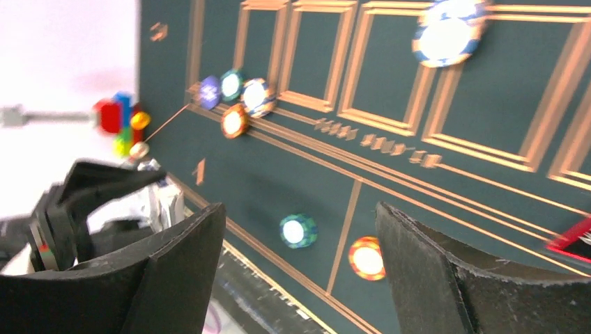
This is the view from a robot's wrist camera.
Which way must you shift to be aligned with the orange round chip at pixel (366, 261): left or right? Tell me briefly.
It's right for the orange round chip at pixel (366, 261).
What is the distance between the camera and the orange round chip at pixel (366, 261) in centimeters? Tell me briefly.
It's roughly 30.1 centimeters from the lens.
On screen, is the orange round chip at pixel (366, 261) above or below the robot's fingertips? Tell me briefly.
The orange round chip at pixel (366, 261) appears below the robot's fingertips in the 2D image.
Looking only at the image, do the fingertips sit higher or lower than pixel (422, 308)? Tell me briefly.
The fingertips are higher in the image.
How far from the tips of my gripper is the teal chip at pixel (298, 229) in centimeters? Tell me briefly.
21.2 centimeters, roughly.
